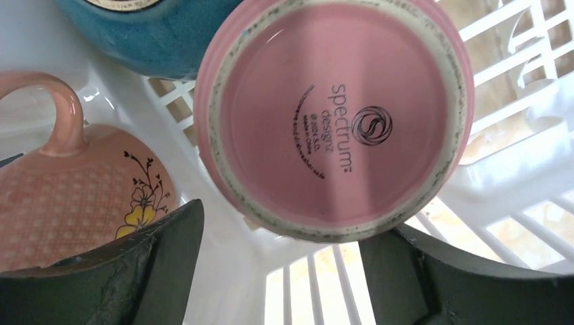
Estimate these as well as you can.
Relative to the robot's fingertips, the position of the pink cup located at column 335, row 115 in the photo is higher.
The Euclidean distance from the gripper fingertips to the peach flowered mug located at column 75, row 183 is 10 centimeters.
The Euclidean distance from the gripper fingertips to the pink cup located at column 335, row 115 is 8 centimeters.
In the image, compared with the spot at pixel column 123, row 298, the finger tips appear higher.
